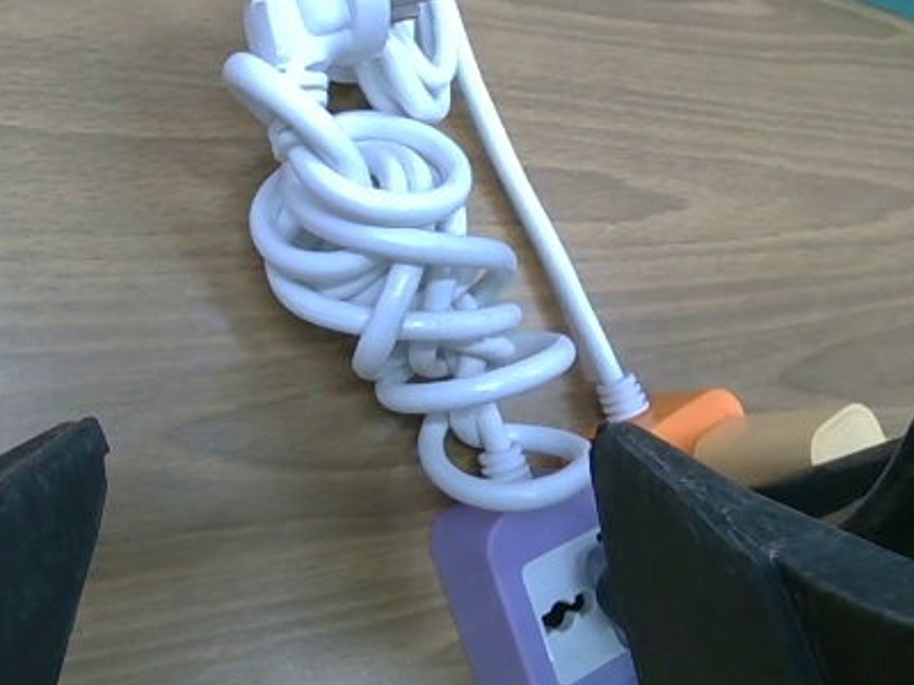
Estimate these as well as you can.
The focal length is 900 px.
Operator: Give the lateral move that would center the gripper on the plug at <323, 3>. Answer in inches. Return JSON. Positive means right.
Robot: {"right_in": -0.3}
Operator: Estimate the distance between the camera and the plug at <323, 3>. Answer in inches. Return JSON.
Robot: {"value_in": 7.8}
